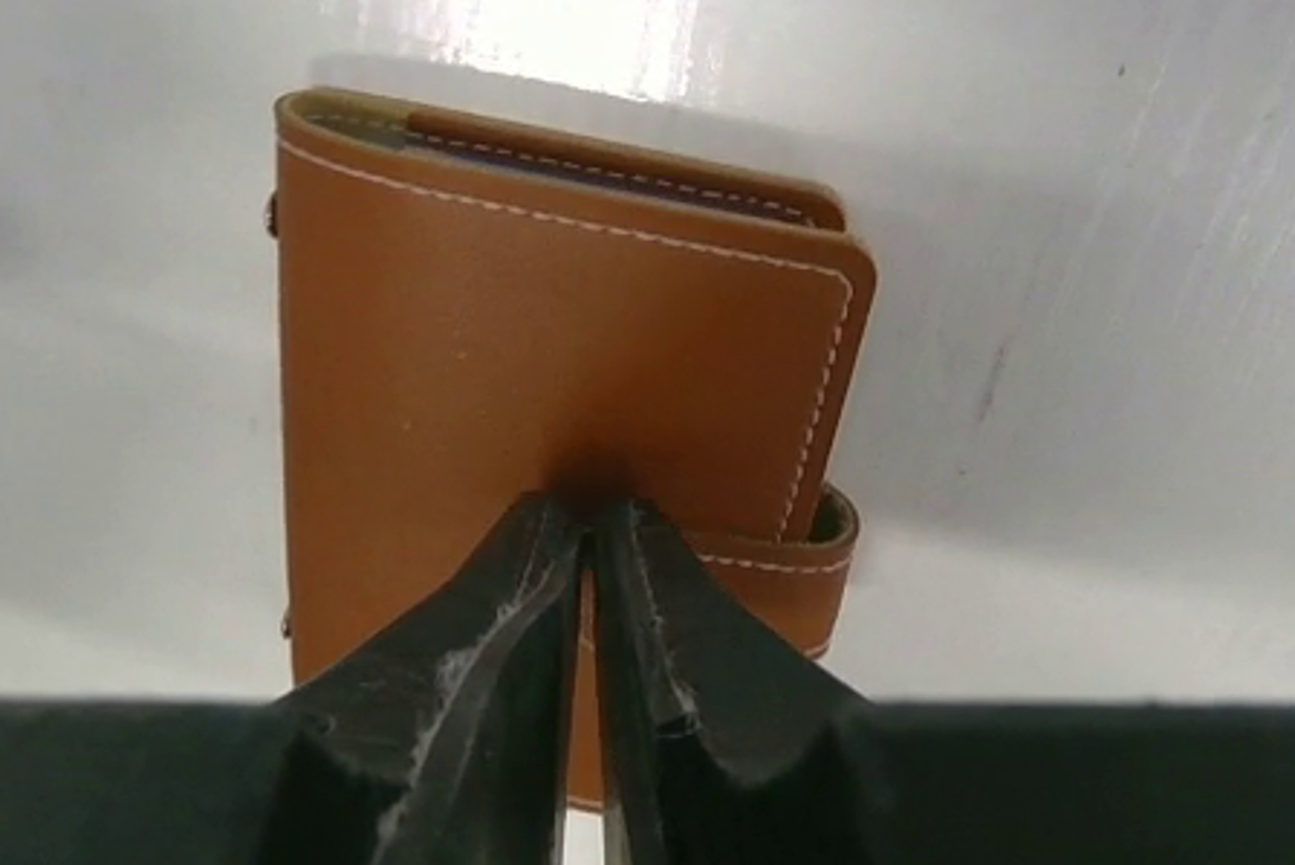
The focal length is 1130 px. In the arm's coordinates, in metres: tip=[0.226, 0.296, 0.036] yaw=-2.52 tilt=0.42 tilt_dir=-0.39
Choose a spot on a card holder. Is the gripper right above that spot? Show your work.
Card holder: at (527, 310)
Where the gripper would land: (636, 419)
Error right in the picture ≈ -0.010 m
Error up in the picture ≈ 0.027 m
Picture right, in the arm's axes = (cos(yaw), sin(yaw)) = (cos(-2.52), sin(-2.52)) = (-0.813, -0.582)
Picture up, in the arm's axes = (-sin(yaw), cos(yaw)) = (0.582, -0.813)
Move = error right × picture right + error up × picture up = -0.010 × (-0.813, -0.582) + 0.027 × (0.582, -0.813) = (0.024, -0.016) m
Target = tip + move = (0.226, 0.296) + (0.024, -0.016) = (0.250, 0.280) m
Length of the move = √(0.024² + (-0.016)²) = 0.029 m
Lined up (within 0.02 m)? 0.029 ≥ 0.02, so no
